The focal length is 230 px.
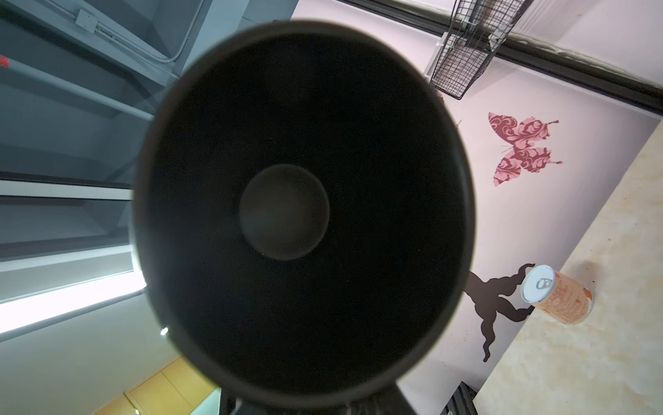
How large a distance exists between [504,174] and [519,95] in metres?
0.19

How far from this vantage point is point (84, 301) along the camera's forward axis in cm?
56.3

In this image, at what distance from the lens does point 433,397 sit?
0.61 meters

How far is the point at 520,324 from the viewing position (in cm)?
56.0

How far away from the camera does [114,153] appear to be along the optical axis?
2085mm

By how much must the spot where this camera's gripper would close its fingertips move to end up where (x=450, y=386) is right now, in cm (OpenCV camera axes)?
(33.7, 41.1, 50.8)

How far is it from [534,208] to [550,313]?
0.25 meters

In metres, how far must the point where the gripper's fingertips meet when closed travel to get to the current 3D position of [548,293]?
0.51

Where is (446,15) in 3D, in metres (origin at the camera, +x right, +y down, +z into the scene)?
(0.326, -0.444, 0.604)

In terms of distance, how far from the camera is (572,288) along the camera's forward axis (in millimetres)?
398

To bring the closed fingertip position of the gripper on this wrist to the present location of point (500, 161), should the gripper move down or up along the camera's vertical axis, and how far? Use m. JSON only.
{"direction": "up", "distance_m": 0.134}

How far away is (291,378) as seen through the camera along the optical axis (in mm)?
65

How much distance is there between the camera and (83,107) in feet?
6.33

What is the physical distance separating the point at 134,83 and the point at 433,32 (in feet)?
8.24

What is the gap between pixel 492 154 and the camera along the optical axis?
59.3 centimetres

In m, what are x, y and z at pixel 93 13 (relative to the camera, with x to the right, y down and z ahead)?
(-1.400, -1.054, 1.416)

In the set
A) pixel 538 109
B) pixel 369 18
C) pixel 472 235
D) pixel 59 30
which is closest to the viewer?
pixel 472 235

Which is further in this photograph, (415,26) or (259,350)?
(415,26)

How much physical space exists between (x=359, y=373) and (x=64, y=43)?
2.74 metres

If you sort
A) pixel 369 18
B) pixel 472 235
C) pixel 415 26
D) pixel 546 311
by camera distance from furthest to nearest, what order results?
pixel 369 18, pixel 415 26, pixel 546 311, pixel 472 235

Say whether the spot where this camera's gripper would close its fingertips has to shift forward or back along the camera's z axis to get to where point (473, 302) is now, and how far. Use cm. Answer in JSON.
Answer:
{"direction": "forward", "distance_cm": 50.0}

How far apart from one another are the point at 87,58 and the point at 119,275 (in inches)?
83.83

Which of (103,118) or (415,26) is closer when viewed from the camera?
(415,26)

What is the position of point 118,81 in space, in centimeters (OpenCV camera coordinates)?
(-180.4, -95.5, 205.5)

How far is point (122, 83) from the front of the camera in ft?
6.84

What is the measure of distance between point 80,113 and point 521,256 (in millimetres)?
2945

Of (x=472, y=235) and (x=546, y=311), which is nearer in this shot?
(x=472, y=235)
